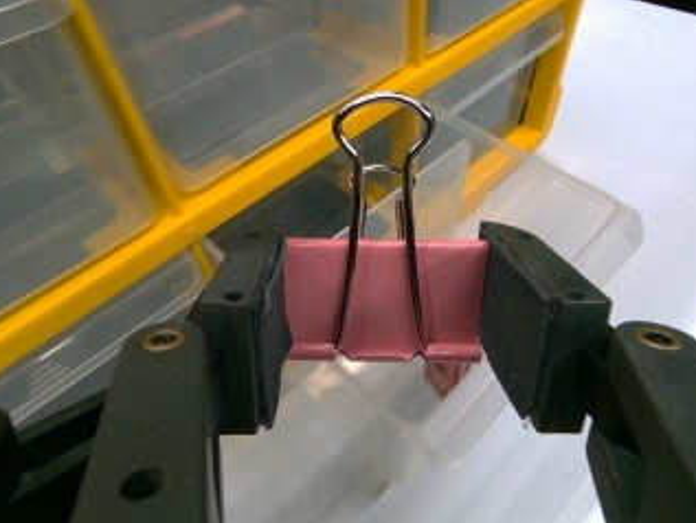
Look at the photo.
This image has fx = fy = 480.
### Depth reading at the pink binder clip at <385, 297>?
Roughly 10.1 centimeters.

### What depth would a depth sensor at the camera report for the point at <18, 198>?
Roughly 12.4 centimeters.

### Between the pink binder clip at <385, 297> and the point at <242, 187>, how far is it?
Roughly 8.8 centimeters.

### Depth to the point at <442, 115>, please.
Roughly 21.1 centimeters.

